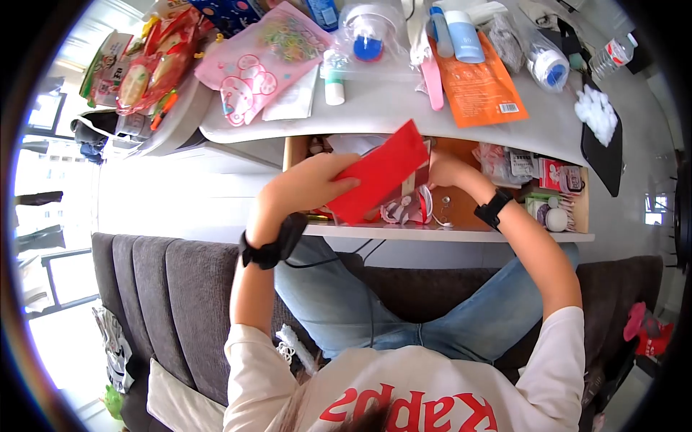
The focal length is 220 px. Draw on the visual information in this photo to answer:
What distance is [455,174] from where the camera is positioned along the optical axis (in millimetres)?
295

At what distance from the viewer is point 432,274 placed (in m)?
0.502

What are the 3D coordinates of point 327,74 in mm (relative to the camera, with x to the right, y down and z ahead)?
(-37, -210, 271)

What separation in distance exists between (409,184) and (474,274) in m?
0.312

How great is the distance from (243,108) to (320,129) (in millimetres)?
141

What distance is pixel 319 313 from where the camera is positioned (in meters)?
0.397

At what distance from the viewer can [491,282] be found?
426 mm

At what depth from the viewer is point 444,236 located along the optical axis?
37.4 cm

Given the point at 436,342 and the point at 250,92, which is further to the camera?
the point at 436,342

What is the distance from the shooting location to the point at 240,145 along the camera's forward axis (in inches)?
21.60

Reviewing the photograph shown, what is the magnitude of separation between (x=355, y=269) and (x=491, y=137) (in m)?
0.420

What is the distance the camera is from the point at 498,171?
33.6cm

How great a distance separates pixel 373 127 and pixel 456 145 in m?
0.200

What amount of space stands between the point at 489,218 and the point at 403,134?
0.164 metres

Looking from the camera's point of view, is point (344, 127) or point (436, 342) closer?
point (344, 127)

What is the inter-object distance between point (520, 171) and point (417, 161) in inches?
8.24

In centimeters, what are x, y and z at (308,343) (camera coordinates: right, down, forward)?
(-10.9, 30.2, 47.4)

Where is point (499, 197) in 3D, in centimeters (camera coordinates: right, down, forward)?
(18.6, -2.8, 24.0)

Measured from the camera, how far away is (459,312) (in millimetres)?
414

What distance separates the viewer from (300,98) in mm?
298
